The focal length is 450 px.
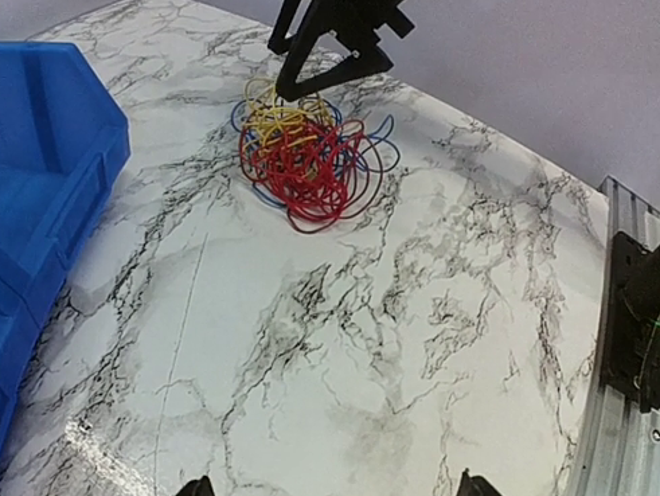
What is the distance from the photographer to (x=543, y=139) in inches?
20.60

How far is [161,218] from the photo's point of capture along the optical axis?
308 millimetres

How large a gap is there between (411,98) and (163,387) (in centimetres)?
40.3

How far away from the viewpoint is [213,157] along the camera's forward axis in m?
0.358

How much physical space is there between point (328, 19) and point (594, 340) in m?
0.308

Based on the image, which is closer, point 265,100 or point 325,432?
point 325,432

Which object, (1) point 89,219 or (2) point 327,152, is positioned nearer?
(1) point 89,219

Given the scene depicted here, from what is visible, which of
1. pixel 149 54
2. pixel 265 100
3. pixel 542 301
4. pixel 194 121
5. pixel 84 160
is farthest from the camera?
pixel 149 54

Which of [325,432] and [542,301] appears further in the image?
[542,301]

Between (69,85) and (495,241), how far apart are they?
34.4cm

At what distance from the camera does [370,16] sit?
0.892ft

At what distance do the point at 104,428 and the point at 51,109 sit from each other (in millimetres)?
213

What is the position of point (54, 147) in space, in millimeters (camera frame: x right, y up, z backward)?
(-204, 76, -289)

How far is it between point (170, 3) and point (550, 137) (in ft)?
1.809

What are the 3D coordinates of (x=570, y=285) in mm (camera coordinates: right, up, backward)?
(206, -31, -351)

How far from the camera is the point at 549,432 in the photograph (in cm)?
25.8

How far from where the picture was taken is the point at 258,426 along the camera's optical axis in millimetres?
229

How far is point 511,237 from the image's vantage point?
37.2 centimetres

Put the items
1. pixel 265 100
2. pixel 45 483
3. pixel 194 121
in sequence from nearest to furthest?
pixel 45 483 < pixel 194 121 < pixel 265 100

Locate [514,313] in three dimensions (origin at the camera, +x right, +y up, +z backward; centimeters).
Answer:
(13.7, -4.8, -31.7)

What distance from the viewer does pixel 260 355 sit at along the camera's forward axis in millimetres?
257

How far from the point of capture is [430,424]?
9.82 inches

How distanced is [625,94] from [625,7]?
0.104m
